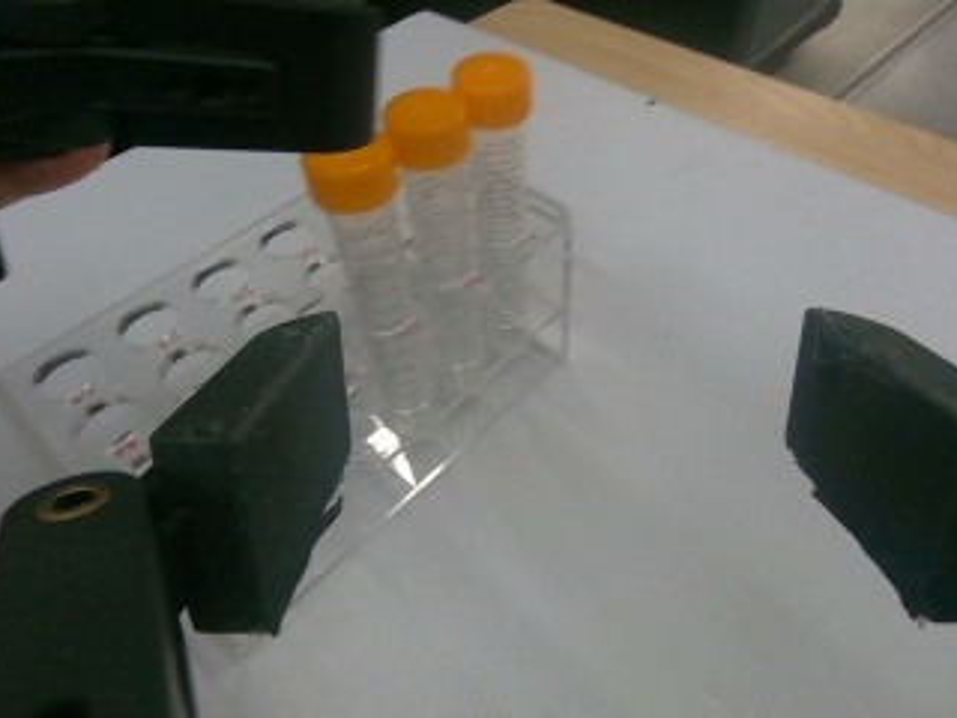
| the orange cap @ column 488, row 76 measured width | 1.9 centimetres. |
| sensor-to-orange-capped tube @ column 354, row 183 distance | 14.3 centimetres. |
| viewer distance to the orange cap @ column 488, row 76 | 16.4 centimetres. |
